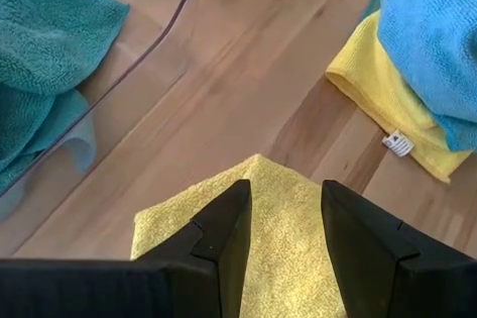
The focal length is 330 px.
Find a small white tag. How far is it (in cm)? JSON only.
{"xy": [398, 144], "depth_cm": 28.6}
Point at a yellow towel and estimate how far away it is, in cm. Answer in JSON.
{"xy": [394, 107], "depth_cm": 28.8}
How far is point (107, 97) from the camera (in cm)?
26.3
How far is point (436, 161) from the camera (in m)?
0.284
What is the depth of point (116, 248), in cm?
23.1
